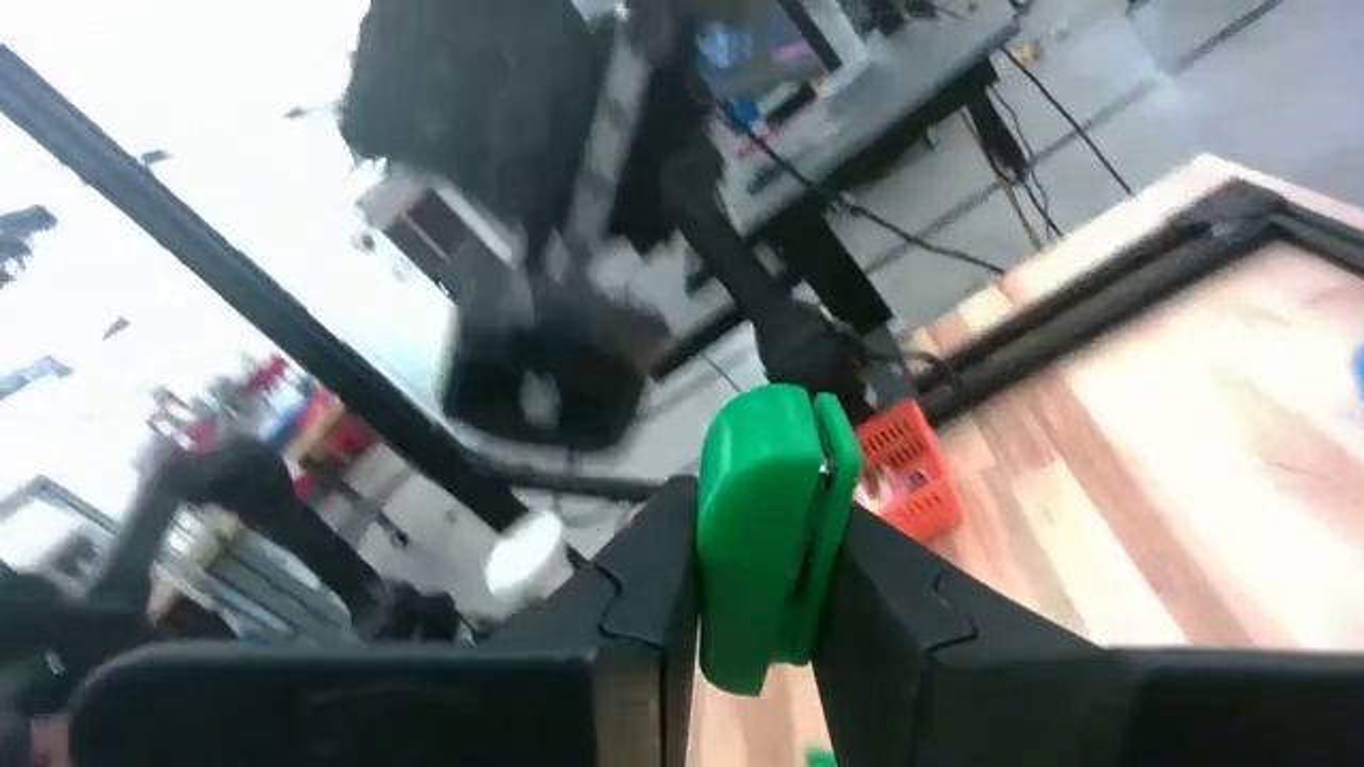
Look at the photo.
check: width of the green stapler at (772, 523) < 3 centimeters? yes
Looking at this picture, how long is the green stapler at (772, 523)? 4.3 centimeters
